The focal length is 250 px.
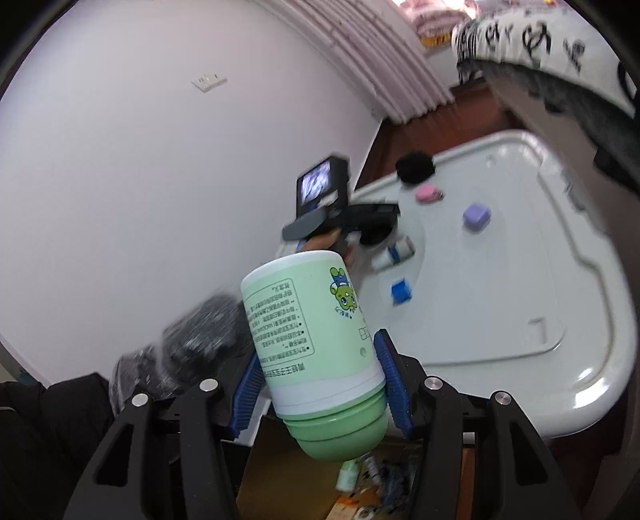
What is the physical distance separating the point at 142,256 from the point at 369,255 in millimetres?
597

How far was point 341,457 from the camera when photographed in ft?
0.262

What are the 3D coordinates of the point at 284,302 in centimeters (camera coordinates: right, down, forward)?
(-1.4, 0.9, 9.0)

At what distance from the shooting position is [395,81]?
139.4 centimetres

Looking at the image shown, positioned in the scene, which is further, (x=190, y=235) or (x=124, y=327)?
(x=190, y=235)

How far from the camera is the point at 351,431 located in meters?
0.078

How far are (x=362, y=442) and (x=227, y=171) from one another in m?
0.895

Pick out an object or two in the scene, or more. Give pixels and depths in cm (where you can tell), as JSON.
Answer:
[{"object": "blue cap", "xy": [401, 291], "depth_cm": 30.4}, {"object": "white lid", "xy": [520, 280], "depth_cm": 19.8}, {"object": "open cardboard box", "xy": [360, 491]}, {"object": "pale green bottle", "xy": [312, 340], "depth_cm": 8.6}, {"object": "small white bottle", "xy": [394, 254], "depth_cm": 34.9}]

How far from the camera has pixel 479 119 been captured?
1049 millimetres

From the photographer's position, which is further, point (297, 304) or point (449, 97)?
point (449, 97)

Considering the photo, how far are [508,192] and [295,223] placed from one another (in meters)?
0.315

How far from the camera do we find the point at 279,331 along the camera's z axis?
0.289 ft

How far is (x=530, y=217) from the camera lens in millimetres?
219

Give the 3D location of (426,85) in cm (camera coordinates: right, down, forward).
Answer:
(80.8, -150.1, 135.9)

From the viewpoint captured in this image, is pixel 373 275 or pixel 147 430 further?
pixel 373 275

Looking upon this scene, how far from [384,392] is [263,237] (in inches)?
32.30

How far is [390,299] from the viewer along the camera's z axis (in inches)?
12.67

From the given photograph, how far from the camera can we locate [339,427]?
77 millimetres
